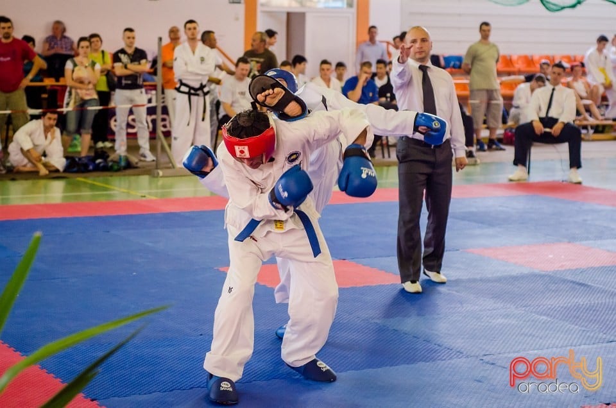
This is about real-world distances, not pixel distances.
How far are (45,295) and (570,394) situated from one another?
3.48 metres

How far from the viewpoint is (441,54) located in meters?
19.1

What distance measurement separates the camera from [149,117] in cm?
1516

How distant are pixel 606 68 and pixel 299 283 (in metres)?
16.4

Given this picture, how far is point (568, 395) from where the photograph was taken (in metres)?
3.88

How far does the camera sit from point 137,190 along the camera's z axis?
10609 millimetres

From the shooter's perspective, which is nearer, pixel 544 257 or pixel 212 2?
pixel 544 257

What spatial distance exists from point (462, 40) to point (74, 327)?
52.9ft

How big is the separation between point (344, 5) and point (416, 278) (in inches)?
512

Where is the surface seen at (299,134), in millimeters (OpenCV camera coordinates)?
(-39, -338, 3992)

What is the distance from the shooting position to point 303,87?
4641 millimetres

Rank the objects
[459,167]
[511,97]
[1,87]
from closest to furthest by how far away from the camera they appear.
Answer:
1. [459,167]
2. [1,87]
3. [511,97]

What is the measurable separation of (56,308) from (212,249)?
6.92ft

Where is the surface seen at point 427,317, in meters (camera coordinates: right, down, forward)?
(0.76, 0.72, 5.24)

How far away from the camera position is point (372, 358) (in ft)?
14.5

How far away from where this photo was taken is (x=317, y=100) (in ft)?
15.1

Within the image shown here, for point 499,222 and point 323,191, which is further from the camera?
point 499,222

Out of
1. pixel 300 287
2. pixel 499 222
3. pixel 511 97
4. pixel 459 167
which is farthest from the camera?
pixel 511 97

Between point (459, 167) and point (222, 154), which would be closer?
point (222, 154)

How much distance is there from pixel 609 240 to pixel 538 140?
4.42 m

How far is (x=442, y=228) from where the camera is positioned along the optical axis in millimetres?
6133

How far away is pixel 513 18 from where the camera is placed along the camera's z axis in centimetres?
2025

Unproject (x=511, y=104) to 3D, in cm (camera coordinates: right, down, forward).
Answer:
(462, -225, 1867)
